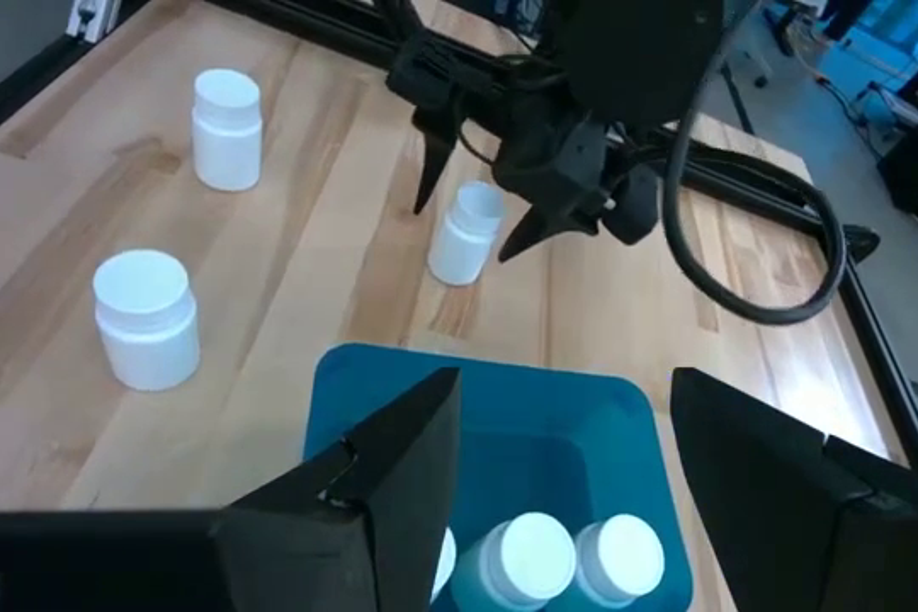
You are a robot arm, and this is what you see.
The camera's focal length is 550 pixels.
Give me the depth of the teal basket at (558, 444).
A: 35.8 centimetres B: 16.8 centimetres C: 24.5 centimetres D: 52.4 centimetres
A

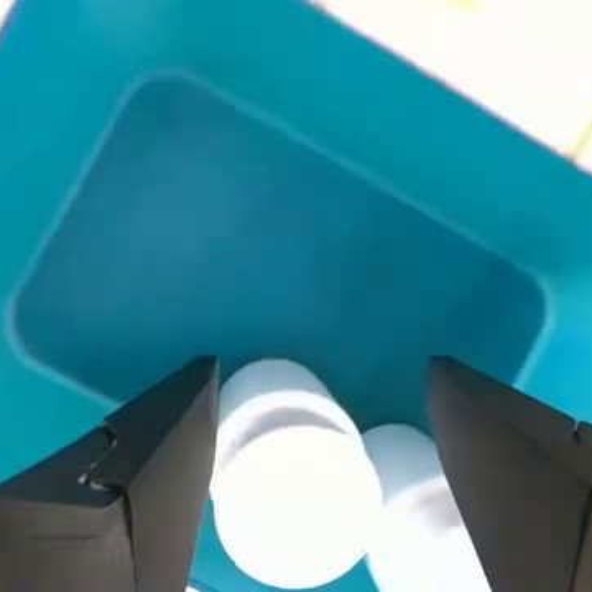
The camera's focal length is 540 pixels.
Give me the depth of the white bottle at (296, 495).
A: 11.1 centimetres B: 4.1 centimetres C: 6.7 centimetres
A

